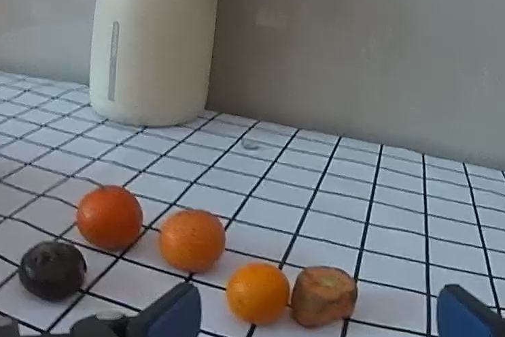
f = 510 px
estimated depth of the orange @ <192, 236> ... 284 mm.
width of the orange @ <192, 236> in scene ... 40 mm.
